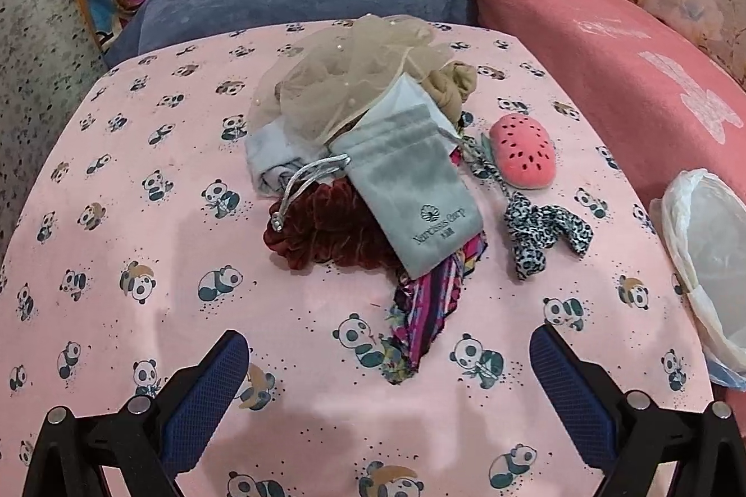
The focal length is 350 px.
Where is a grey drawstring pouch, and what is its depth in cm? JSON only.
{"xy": [399, 166], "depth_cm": 20.9}
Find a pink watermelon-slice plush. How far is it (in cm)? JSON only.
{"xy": [521, 143], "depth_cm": 25.9}
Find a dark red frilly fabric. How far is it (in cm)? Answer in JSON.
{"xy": [330, 224], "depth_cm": 20.0}
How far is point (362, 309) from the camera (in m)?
0.21
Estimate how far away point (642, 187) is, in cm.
43.2
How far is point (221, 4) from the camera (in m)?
0.47
